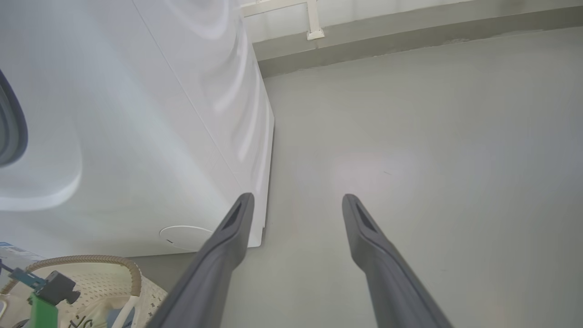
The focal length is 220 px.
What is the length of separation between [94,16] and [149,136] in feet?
0.337

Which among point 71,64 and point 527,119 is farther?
point 527,119

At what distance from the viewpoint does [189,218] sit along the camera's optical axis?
344mm

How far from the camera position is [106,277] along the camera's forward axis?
388 millimetres

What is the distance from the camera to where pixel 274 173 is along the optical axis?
58.7 cm

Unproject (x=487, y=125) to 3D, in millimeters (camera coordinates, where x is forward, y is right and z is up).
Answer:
(546, 493, 140)

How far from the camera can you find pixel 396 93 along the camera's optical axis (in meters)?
0.707

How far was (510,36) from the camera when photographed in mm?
794

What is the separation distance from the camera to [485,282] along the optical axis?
339mm

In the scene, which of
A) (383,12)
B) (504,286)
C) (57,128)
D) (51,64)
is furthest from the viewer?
(383,12)

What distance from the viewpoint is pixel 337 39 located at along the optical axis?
902 mm

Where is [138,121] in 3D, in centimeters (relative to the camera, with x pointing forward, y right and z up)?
(20.8, -14.2, 5.6)

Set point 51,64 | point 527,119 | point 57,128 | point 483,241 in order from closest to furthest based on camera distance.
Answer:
1. point 51,64
2. point 57,128
3. point 483,241
4. point 527,119

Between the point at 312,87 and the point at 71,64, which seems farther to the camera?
the point at 312,87

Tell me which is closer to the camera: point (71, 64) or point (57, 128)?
point (71, 64)

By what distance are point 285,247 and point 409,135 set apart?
423 millimetres

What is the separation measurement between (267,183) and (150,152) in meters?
0.316

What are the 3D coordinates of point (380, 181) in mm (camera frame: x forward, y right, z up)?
(504, 201, -1)

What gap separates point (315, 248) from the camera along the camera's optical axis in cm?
43.4

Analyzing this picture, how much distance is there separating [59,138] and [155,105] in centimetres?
15.1

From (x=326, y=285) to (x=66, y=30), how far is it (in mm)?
433

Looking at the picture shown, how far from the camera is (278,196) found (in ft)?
1.750

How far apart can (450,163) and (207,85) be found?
0.515m
